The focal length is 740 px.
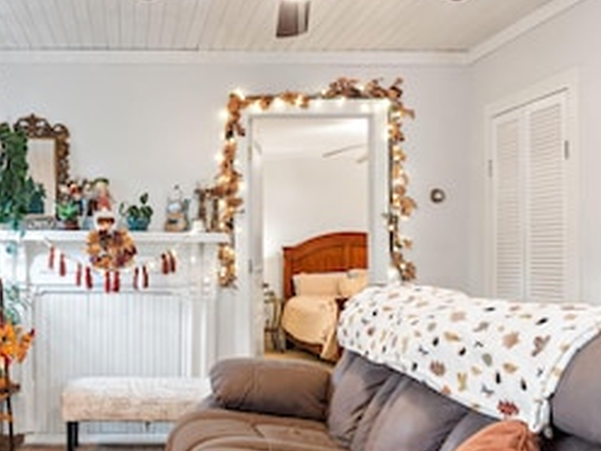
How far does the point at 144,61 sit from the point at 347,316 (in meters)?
2.41

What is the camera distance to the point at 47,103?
467 cm

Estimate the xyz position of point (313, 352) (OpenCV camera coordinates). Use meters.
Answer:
(0.10, 1.41, 8.35)

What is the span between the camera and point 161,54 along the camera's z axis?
4794mm

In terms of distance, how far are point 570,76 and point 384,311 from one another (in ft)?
6.57

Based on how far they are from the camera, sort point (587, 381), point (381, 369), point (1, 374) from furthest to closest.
point (1, 374) → point (381, 369) → point (587, 381)

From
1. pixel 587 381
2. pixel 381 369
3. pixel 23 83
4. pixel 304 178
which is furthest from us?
pixel 304 178

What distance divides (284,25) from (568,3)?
6.15 ft

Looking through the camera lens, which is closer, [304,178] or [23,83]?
[23,83]

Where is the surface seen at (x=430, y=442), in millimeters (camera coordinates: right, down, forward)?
(351, 620, 2214)

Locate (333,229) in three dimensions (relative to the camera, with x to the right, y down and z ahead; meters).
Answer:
(0.35, 0.06, 9.56)

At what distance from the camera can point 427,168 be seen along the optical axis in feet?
16.9

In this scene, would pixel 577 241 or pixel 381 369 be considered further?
pixel 577 241

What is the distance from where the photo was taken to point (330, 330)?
769 centimetres

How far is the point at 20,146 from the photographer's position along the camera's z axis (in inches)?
170

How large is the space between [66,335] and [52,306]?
21 cm

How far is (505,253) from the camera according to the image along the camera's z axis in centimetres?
483

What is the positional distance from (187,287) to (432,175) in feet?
5.80

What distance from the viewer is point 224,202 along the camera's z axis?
4.79 meters

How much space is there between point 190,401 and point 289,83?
219 centimetres

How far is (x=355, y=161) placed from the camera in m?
9.62

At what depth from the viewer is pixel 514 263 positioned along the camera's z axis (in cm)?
471

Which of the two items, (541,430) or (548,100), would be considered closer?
(541,430)
